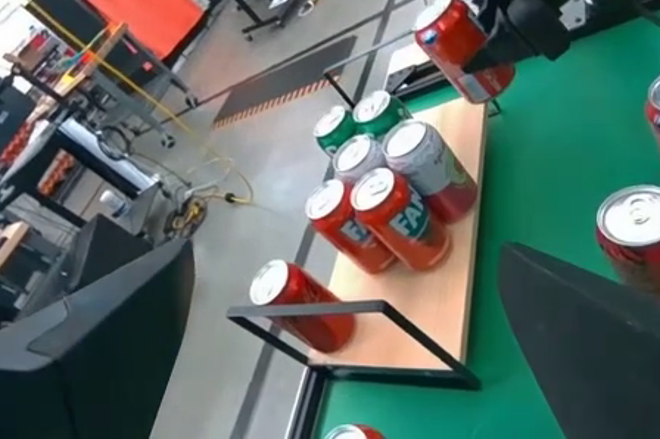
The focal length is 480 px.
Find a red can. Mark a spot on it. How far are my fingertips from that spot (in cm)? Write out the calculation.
Where the fingertips would meet: pixel (347, 261), depth: about 11.0 cm
Red can: pixel (448, 33), depth: about 50.1 cm
Forward = object depth - fingertip depth = 50.1 - 11.0 = 39.1 cm
Right of the fingertips: about 14.3 cm
Down from the fingertips: about -17.2 cm
Distance = sqrt(forward^2 + right^2 + down^2) = sqrt(39.1^2 + 14.3^2 + (-17.2)^2) = 45.0 cm
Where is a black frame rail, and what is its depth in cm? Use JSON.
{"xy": [454, 377], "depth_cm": 48.2}
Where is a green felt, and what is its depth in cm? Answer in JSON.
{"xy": [572, 146], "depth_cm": 57.8}
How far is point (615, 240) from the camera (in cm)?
35.2
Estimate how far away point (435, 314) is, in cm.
50.3
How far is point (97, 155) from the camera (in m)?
3.395
